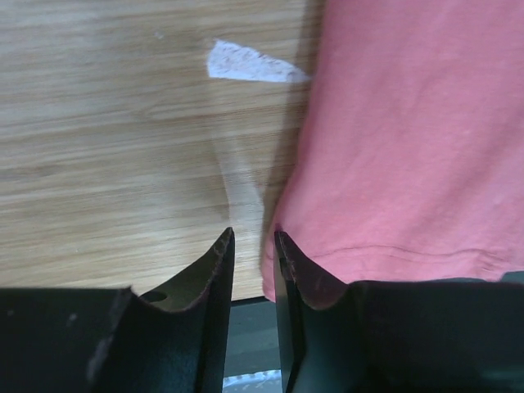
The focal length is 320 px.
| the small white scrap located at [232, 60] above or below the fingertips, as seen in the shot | Above. |
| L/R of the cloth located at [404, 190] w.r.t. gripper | Right. |
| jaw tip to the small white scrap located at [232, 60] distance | 77 mm. |
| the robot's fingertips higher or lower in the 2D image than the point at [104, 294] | Higher. |
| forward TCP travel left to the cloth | 21 mm. |
